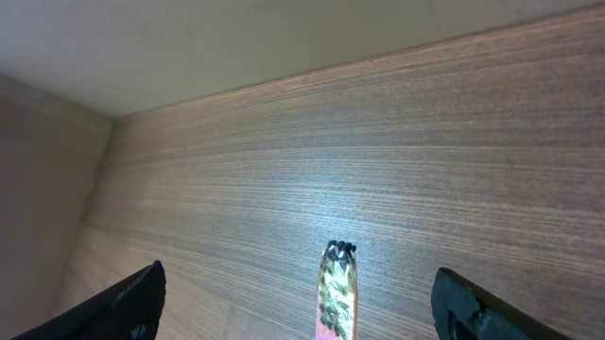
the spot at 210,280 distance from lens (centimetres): 37.7
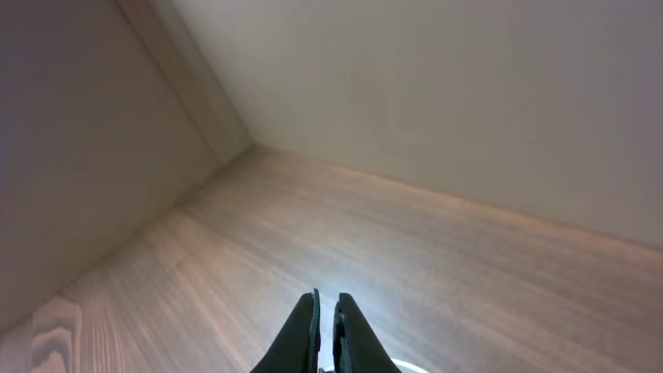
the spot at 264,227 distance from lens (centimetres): 64.3
